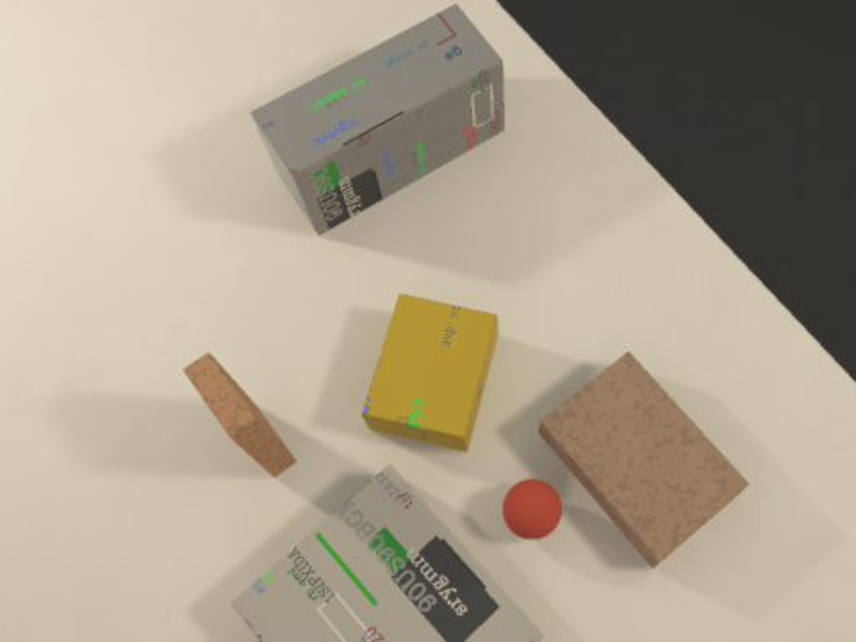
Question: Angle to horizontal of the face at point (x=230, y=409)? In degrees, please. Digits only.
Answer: 0

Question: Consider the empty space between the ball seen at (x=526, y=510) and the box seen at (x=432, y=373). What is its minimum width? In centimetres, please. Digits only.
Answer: 2.9

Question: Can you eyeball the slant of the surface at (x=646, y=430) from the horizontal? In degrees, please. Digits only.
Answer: 0

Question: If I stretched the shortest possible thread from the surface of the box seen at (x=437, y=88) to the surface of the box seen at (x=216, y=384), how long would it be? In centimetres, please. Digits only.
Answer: 9.4

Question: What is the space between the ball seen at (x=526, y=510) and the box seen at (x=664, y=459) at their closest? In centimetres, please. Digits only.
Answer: 1.4

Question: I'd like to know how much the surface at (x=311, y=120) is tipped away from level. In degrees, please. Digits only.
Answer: 0

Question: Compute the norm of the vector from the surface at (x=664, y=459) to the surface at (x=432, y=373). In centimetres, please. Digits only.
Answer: 11.3

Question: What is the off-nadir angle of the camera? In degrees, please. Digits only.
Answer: 23

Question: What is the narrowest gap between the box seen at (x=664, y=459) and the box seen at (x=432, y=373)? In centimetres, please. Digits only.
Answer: 3.1

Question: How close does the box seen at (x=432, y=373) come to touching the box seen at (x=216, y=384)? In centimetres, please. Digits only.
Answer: 3.7

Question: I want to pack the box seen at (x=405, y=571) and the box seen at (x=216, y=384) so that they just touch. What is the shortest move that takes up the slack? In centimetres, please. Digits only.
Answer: 3.7

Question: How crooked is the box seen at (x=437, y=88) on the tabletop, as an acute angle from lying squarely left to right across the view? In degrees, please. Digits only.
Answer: 32

